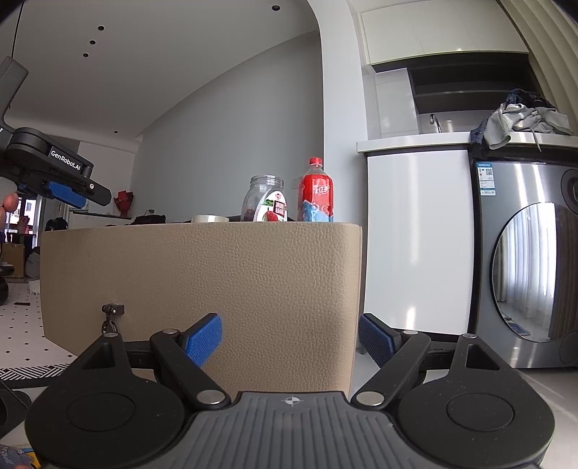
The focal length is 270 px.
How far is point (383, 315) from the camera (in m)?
1.07
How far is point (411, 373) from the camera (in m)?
0.07
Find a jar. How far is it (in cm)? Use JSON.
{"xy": [263, 204], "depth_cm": 44.6}
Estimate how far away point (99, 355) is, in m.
0.07
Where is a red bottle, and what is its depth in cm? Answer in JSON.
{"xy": [316, 188], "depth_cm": 60.2}
